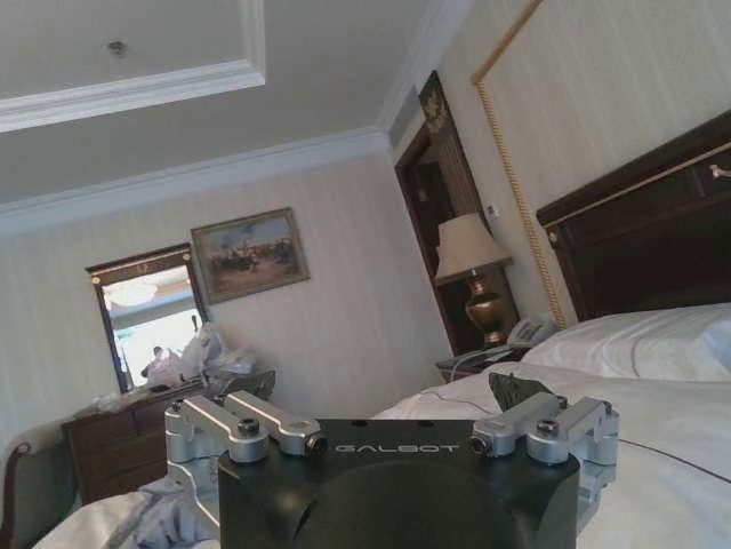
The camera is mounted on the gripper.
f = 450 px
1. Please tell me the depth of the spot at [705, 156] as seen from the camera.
50.1in
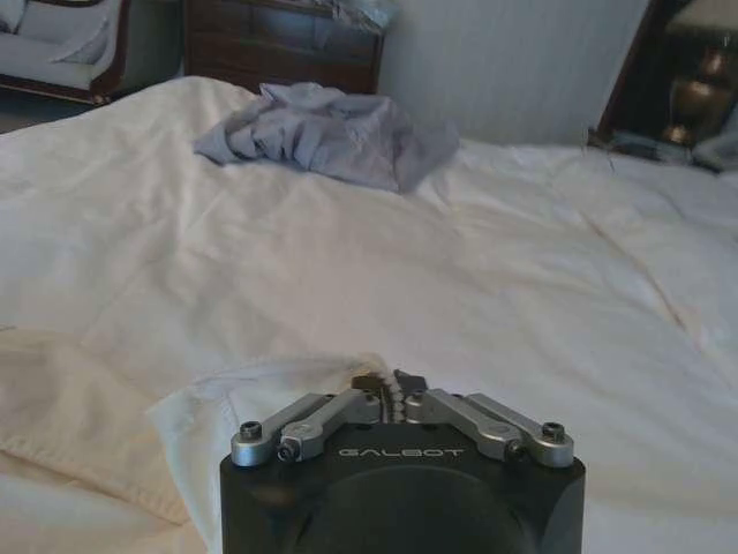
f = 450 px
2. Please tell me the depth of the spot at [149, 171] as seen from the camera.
27.6in
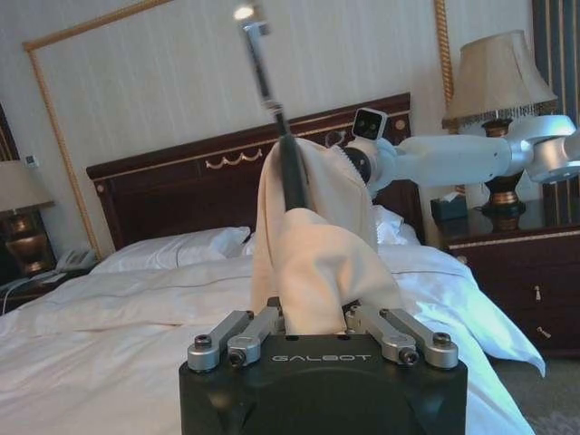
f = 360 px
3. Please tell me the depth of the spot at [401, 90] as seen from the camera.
70.2in
